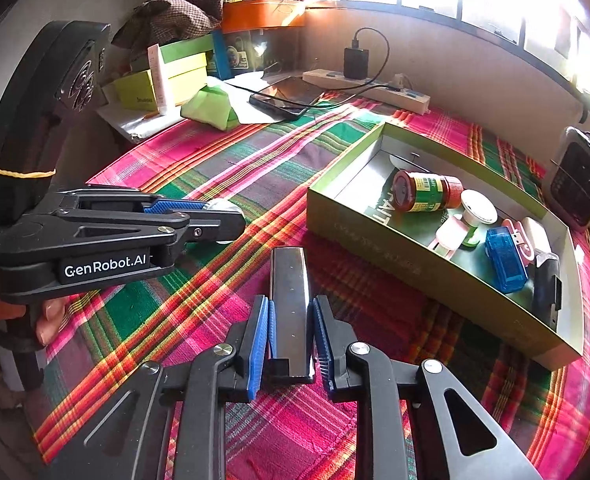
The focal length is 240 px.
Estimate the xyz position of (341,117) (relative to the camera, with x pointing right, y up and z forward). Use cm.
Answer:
(6.5, 17.0, 30.2)

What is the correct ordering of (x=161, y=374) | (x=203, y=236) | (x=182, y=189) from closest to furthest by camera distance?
(x=161, y=374)
(x=203, y=236)
(x=182, y=189)

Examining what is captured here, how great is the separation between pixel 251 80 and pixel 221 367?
0.376m

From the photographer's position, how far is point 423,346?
0.374 feet

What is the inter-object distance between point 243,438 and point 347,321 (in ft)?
0.278

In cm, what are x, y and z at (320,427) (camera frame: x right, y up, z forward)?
(1.3, -9.1, 9.1)

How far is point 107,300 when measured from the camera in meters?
0.133

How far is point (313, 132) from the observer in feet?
0.850

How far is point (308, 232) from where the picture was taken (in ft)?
0.552

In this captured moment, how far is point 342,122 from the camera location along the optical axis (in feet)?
0.911

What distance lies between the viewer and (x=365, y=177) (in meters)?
0.205

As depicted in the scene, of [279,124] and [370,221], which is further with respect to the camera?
[279,124]

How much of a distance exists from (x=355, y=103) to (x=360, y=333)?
0.368m

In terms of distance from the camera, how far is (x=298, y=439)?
0.087 m

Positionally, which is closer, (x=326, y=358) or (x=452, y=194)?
(x=326, y=358)

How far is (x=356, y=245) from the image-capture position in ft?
0.481

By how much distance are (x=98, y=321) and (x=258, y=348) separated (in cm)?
13.3
